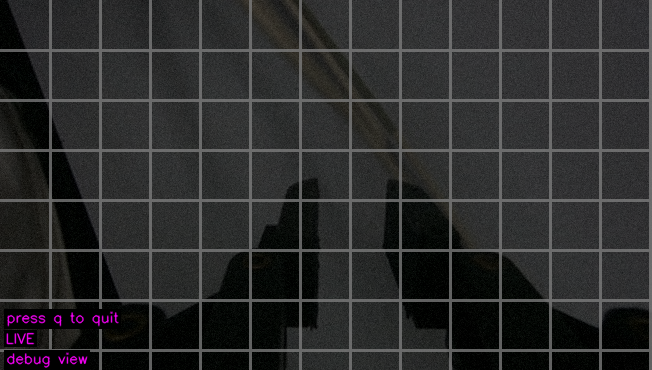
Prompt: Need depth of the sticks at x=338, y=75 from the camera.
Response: 0.237 metres.

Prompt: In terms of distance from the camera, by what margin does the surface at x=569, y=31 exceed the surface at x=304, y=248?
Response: 0.175 metres.

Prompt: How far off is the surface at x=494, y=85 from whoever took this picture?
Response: 0.243 metres.

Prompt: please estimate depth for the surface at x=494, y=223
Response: 0.232 metres.

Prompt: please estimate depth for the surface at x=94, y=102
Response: 0.225 metres.

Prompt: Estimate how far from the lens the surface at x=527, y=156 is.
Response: 0.239 metres.

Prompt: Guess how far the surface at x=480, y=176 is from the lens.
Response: 0.235 metres.

